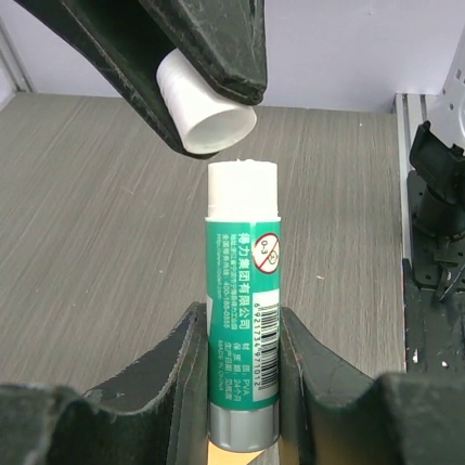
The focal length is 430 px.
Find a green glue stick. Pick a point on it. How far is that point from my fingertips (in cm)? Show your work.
Where the fingertips would meet: pixel (242, 314), depth ~ 14.9 cm
Green glue stick: pixel (243, 222), depth ~ 10.1 cm
Ahead = object depth - fingertip depth = 10.1 - 14.9 = -4.8 cm
Right of the fingertips ~ 0.1 cm
Down from the fingertips ~ -2.8 cm
Distance = sqrt(ahead**2 + right**2 + down**2) = sqrt((-4.8)**2 + 0.1**2 + (-2.8)**2) = 5.6 cm
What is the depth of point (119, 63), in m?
0.114
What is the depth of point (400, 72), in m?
0.707
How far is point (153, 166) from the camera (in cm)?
65.1
